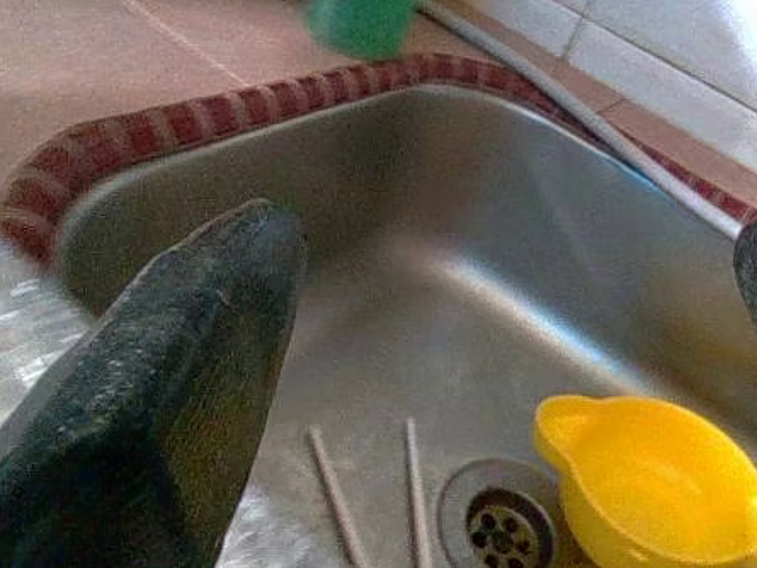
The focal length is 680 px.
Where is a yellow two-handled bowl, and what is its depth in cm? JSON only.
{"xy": [667, 494], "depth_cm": 34.8}
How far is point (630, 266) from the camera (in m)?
0.433
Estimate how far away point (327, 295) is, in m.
0.424
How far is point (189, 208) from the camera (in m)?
0.295
